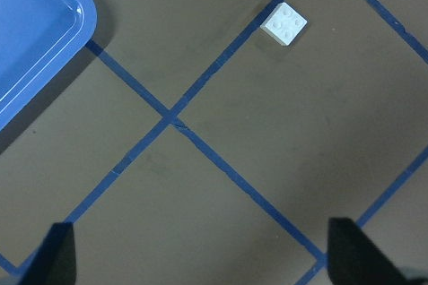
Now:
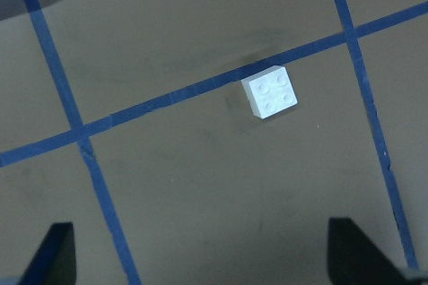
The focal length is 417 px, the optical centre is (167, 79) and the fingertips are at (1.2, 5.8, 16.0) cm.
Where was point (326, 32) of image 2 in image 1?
out of view
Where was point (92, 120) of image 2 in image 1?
[173, 104]
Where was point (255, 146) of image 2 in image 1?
[294, 66]
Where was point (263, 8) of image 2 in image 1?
out of view
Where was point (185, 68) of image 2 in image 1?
[217, 38]
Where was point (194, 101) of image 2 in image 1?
[234, 57]
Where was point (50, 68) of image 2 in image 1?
[129, 84]
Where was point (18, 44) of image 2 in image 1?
[101, 79]
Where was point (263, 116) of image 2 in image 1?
[287, 43]
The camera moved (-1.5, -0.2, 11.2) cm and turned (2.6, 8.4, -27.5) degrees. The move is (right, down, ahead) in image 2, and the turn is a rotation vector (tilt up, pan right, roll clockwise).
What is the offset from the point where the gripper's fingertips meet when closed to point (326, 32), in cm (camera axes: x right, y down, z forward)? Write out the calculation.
Match in image 1: out of view, so can't triangulate
Depth by eye ≈ 34.9 cm
Right of the camera = (x - centre x) · depth / focal length = (326 - 167) · 34.9 / 417 = 13.3 cm
Down from the camera = (y - centre y) · depth / focal length = (32 - 79) · 34.9 / 417 = -3.9 cm
Offset = (right, down, depth) - fingertips = (13.3, -3.9, 34.9) - (1.2, 5.8, 16.0) = (12.1, -9.7, 18.9) cm
If I closed now, would that point be between the fingertips? no
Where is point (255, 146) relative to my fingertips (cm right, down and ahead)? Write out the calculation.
Match in image 1: (294, 66)
Lens distortion: small
Corrected for the turn = (294, 66) rotated by (-2.6, -8.4, 27.5) degrees = (220, 129)
Disparity in x = 220 - 255 = -35 px
Pixels from centre = 220 - 167 = 53 px
Depth = (focal length · move right - pixels from centre · move ahead) / disparity = (417 · (-1.5) - 53 · 11.2) / (-35) = (-625.5 - 593.6) / (-35) = -1219.1 / (-35) = 34.8 cm
Right of the camera = (x - centre x) · depth / focal length = (255 - 167) · 34.8 / 417 = 7.3 cm
Down from the camera = (y - centre y) · depth / focal length = (146 - 79) · 34.8 / 417 = 5.6 cm
Offset = (right, down, depth) - fingertips = (7.3, 5.6, 34.8) - (1.2, 5.8, 16.0) = (6.1, -0.2, 18.8) cm
If I closed now, would that point be between the fingertips? no
